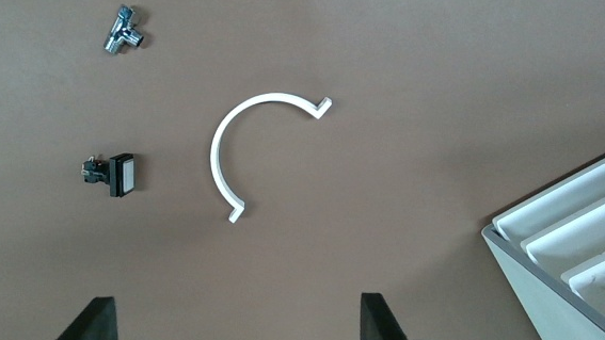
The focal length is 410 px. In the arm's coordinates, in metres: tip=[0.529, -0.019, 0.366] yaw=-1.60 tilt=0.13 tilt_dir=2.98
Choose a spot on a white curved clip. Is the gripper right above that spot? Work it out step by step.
White curved clip: at (317, 111)
Where the gripper would land: (263, 133)
Offset right in the image: about 0.066 m
Offset up in the image: about 0.030 m
Image right, in the arm's axes = (cos(yaw), sin(yaw)) = (cos(-1.60), sin(-1.60)) = (-0.029, -1.000)
Image up, in the arm's axes = (-sin(yaw), cos(yaw)) = (1.000, -0.029)
Move = offset right * image right + offset up * image up = 0.066 * (-0.029, -1.000) + 0.030 * (1.000, -0.029) = (0.028, -0.067) m
Target = tip + move = (0.529, -0.019) + (0.028, -0.067) = (0.557, -0.086) m
Length of the move = sqrt(0.028^2 + (-0.067)^2) = 0.073 m
Lined up (within 0.02 m)? 0.073 >= 0.02, so no
